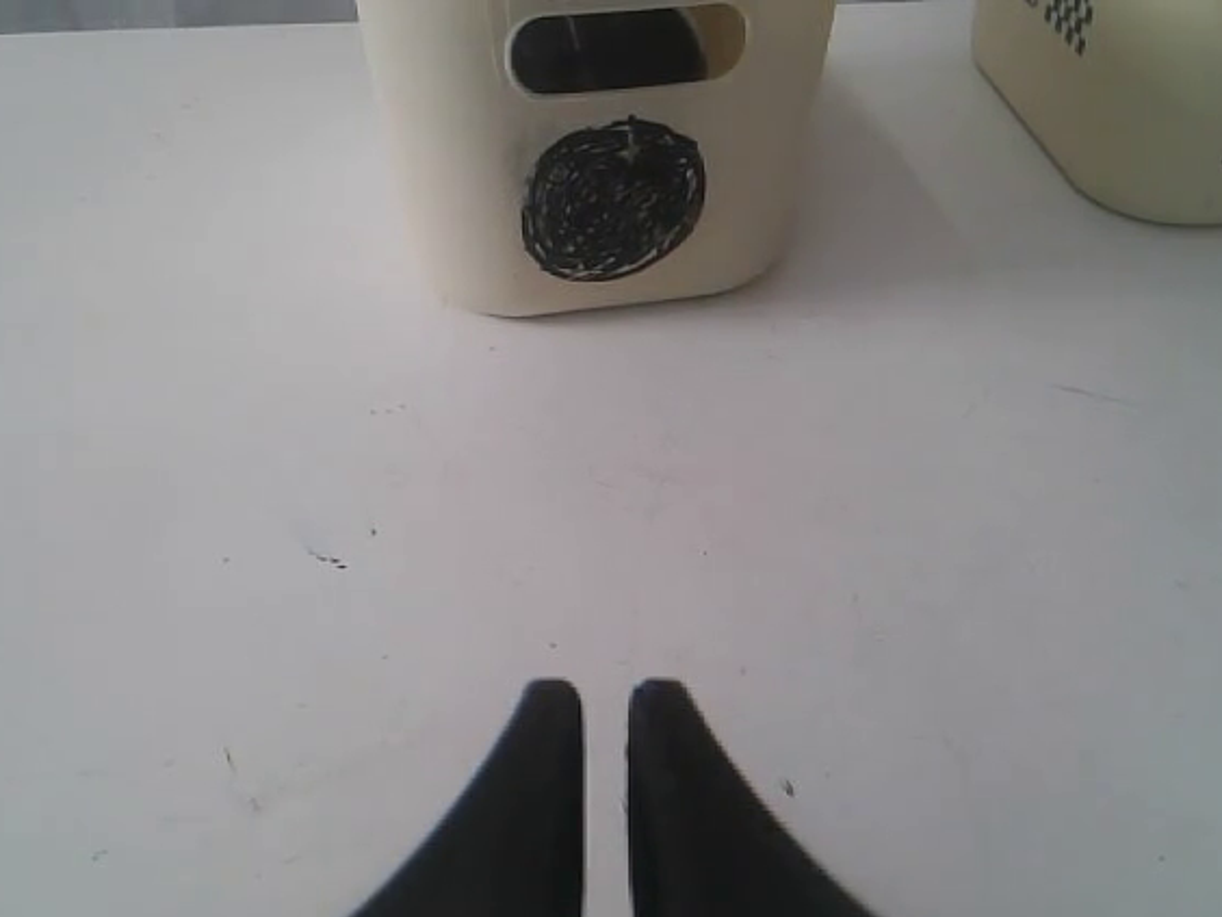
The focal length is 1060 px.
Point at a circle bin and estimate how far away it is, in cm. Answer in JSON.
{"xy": [768, 152], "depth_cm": 37.7}
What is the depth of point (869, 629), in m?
0.299
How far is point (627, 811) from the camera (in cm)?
25.4
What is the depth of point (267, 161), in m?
0.519
